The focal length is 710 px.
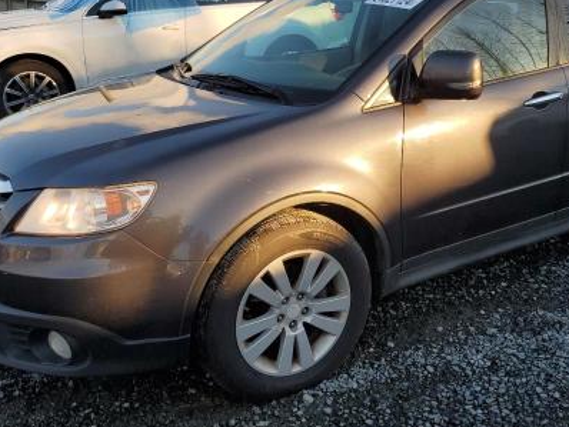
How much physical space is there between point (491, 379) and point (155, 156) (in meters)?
1.63

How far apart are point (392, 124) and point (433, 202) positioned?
410 mm

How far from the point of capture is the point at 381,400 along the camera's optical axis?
9.27ft

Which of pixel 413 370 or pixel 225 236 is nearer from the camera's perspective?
pixel 225 236

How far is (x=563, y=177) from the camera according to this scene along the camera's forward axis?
3.50 m

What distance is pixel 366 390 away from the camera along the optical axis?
2896mm

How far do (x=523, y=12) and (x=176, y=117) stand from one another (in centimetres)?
179

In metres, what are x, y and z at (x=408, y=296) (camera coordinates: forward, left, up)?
(3.69, -0.65, -0.43)

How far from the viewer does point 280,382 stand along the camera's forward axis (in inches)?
111

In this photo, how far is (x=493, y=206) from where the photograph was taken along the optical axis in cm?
328

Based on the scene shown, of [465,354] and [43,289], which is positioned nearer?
[43,289]

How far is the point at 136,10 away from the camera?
26.0 feet

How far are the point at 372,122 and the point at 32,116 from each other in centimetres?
151

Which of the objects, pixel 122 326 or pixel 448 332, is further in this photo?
pixel 448 332

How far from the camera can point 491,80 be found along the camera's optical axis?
3.20 m

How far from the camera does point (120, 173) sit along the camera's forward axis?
2496 mm

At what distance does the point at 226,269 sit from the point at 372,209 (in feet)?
2.20

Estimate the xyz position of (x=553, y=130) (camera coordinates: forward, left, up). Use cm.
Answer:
(338, -132, 41)

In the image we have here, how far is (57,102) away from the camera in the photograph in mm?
3445

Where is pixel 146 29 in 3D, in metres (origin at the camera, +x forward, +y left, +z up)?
(7.91, 1.53, 2.05)

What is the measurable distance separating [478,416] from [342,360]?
23.4 inches
